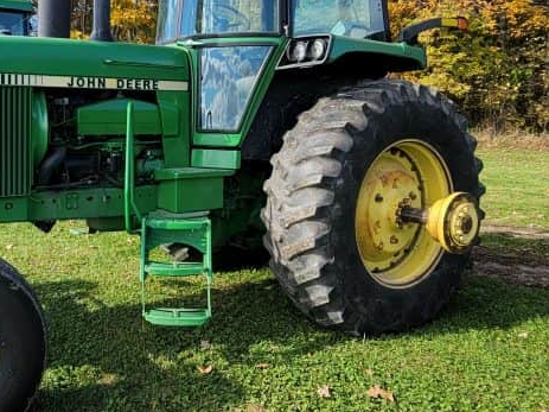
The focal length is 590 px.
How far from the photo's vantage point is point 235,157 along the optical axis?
3271mm

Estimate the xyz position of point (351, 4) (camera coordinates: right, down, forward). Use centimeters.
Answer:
(45, -126, 378)

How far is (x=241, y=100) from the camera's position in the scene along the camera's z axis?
10.8 ft

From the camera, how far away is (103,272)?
158 inches

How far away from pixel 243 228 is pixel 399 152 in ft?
3.31

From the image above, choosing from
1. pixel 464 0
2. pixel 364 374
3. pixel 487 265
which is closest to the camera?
pixel 364 374

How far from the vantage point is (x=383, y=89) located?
3.39m

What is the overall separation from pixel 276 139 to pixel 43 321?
6.10 feet

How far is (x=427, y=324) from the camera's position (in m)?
3.59

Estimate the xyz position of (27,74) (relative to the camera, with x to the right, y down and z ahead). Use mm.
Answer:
(-1172, -628, 2589)

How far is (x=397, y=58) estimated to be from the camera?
12.5 ft

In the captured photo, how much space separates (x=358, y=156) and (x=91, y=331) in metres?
1.66

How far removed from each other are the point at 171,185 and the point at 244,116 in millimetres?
574

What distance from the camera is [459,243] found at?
3.39 m

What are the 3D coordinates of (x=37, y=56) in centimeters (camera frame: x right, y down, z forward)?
(-115, -73, 264)

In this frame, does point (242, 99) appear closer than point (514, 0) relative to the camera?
Yes

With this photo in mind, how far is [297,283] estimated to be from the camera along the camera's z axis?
304 cm

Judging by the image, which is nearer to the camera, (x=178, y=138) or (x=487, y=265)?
(x=178, y=138)

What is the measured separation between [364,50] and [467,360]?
165 cm

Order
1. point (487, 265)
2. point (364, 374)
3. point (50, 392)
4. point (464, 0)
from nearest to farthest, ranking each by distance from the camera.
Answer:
point (50, 392)
point (364, 374)
point (487, 265)
point (464, 0)

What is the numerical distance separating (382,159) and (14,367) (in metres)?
2.32

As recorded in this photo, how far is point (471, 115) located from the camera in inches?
659

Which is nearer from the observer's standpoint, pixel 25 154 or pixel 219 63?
pixel 25 154
